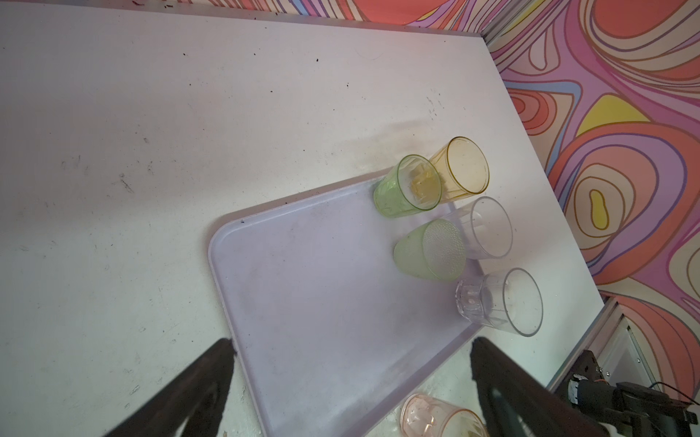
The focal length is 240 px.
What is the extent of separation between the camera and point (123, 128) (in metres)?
0.266

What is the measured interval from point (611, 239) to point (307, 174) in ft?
2.443

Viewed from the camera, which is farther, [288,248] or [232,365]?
[288,248]

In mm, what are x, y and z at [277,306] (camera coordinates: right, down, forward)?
(-86, 100, 284)

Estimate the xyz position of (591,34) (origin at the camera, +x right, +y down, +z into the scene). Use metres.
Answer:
(0.524, -0.368, 0.532)

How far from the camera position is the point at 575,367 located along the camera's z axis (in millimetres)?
477

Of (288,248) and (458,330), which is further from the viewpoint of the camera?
(458,330)

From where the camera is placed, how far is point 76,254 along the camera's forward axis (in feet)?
0.743

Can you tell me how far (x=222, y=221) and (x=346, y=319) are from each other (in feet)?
0.624

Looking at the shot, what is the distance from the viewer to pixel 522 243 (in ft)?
1.677

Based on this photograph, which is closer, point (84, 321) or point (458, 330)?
point (84, 321)

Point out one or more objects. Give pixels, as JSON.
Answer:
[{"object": "faceted green glass", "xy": [407, 187]}, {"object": "dimpled frosted glass", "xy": [432, 249]}, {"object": "smooth amber glass", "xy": [464, 168]}, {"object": "thick-based glass", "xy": [499, 300]}, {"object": "plain clear glass", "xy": [488, 227]}]

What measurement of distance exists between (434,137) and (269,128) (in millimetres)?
308

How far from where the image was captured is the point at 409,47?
0.510 m

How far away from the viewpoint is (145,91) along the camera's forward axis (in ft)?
0.929

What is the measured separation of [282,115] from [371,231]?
0.663 feet

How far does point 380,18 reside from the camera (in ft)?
1.666

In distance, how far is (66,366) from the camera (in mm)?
208
